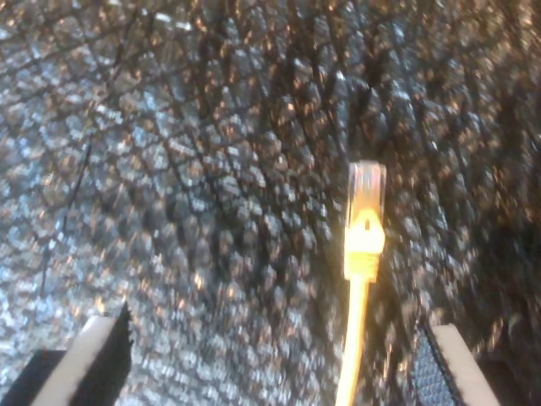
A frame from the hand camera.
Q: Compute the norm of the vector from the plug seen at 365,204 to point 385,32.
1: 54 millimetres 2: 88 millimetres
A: 1
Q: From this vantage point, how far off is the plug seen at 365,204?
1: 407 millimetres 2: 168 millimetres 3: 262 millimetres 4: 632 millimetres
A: 2
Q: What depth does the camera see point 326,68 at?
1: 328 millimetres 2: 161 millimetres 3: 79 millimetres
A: 2
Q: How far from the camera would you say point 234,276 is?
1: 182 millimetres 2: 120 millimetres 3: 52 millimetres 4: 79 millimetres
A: 1
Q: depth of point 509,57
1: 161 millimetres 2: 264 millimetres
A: 1
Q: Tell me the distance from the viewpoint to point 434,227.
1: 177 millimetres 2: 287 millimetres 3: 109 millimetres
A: 1
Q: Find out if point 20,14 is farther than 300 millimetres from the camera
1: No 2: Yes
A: 1
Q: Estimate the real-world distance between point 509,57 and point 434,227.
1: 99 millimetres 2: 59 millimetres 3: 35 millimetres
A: 2
